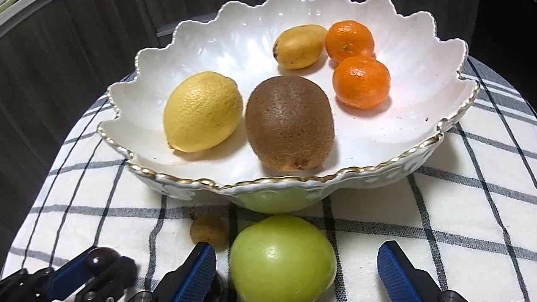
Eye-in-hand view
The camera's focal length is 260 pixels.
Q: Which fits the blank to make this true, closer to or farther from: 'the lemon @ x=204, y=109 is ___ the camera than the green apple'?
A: Farther from
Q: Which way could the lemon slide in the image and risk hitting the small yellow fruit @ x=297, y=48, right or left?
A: Right
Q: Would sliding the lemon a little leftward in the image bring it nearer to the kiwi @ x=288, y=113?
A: No
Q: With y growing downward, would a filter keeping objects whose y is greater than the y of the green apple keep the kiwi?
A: No
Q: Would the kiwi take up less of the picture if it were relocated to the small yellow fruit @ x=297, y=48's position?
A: Yes
